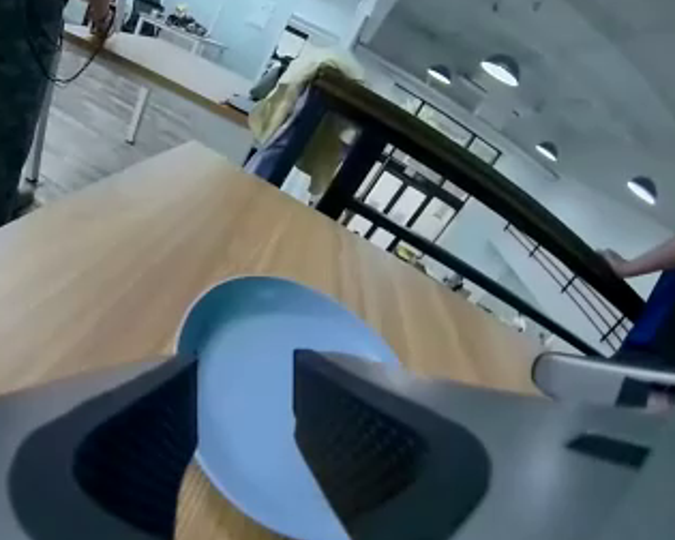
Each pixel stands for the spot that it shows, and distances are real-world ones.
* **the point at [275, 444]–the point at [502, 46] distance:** 656.1 cm
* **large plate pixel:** [277, 324]
